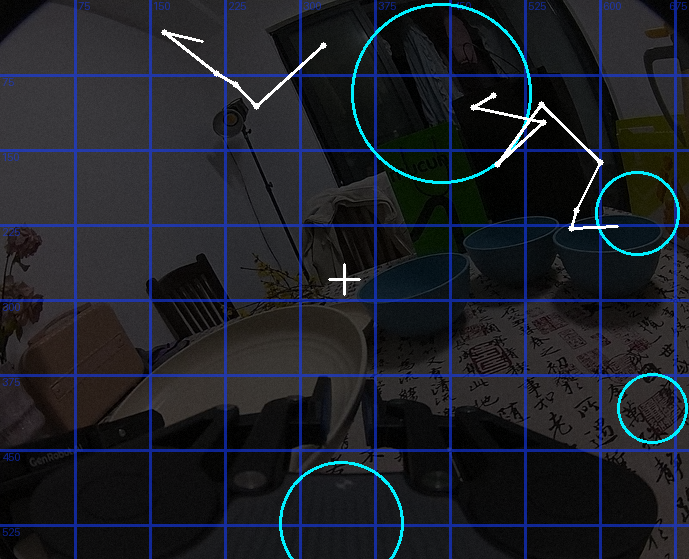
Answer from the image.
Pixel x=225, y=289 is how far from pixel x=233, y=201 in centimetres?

roughly 67.6 cm

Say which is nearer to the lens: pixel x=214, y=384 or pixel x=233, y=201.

Pixel x=214, y=384 is in front.

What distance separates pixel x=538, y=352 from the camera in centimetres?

The camera is 27.3 cm from pixel x=538, y=352.

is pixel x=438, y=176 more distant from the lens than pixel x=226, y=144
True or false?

false

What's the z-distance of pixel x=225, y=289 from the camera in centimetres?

The depth is 153.1 cm.

